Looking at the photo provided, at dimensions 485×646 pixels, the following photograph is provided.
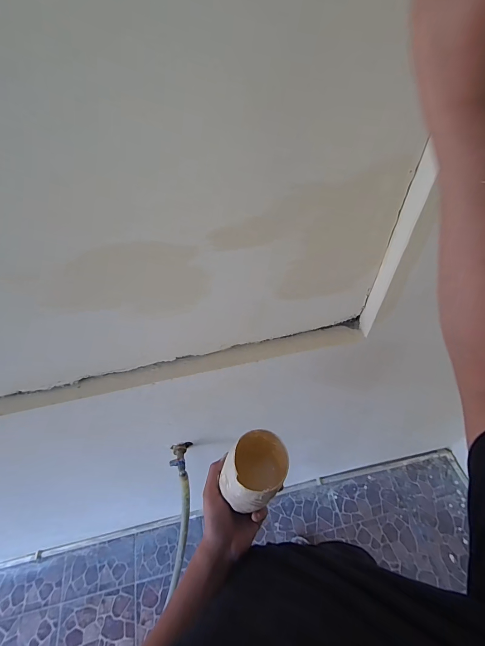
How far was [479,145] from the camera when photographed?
0.661ft

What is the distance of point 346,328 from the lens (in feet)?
2.06

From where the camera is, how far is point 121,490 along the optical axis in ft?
5.10

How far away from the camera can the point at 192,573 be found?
1.414 ft

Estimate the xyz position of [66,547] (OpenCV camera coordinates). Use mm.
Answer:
(-776, 992, 1393)

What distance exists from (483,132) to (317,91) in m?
0.23

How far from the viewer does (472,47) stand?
173mm

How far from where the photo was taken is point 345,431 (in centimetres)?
149.8

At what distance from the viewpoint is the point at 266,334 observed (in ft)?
1.94

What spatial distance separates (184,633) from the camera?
1.302 ft

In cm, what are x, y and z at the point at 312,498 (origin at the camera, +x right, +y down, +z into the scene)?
(31.5, 79.4, 143.2)

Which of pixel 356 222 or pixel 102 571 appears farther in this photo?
pixel 102 571

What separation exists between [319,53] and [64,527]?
196.3cm

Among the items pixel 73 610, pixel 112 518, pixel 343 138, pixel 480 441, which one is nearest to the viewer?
pixel 480 441

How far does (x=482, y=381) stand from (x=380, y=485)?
1408 millimetres

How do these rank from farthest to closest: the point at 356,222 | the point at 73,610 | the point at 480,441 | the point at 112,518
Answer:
the point at 112,518
the point at 73,610
the point at 356,222
the point at 480,441

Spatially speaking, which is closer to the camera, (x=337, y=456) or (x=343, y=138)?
(x=343, y=138)

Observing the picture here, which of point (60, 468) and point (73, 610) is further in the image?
point (60, 468)

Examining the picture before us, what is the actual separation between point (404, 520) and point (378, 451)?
28.0 centimetres

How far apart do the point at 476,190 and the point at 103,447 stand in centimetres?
181.0

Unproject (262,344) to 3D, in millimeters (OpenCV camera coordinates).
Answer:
(39, 42, 609)

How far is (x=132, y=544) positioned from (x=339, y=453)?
100.5cm

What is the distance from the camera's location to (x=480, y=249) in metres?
0.24
